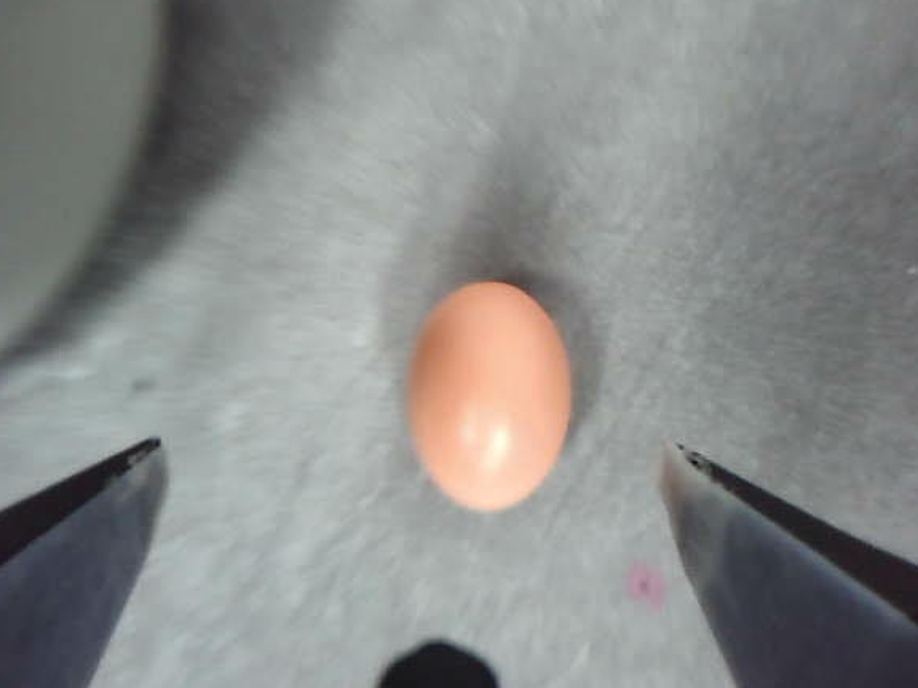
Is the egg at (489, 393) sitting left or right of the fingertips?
right

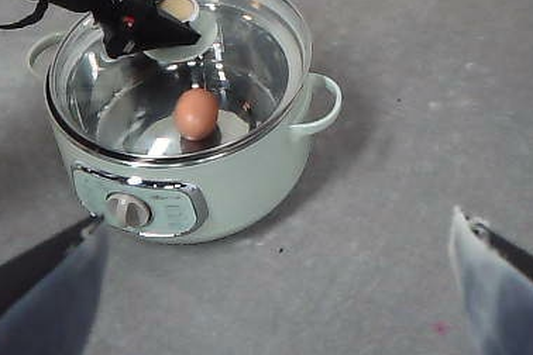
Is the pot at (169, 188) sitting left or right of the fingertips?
left

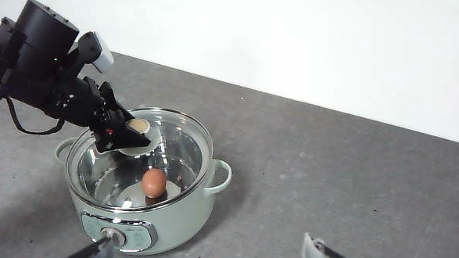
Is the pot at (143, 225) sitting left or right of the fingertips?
left

